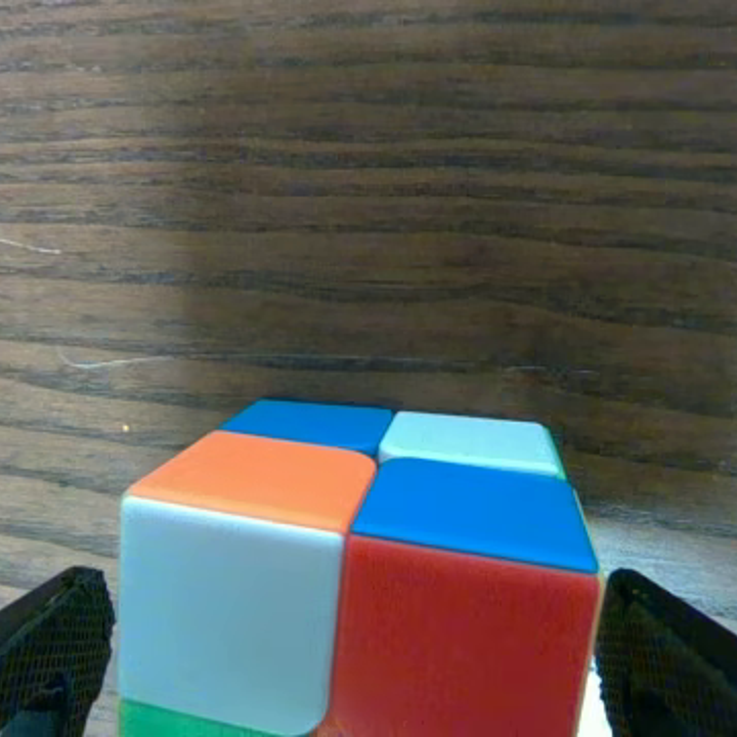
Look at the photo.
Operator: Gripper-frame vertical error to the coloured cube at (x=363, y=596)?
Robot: Target offset 0.02 m up.
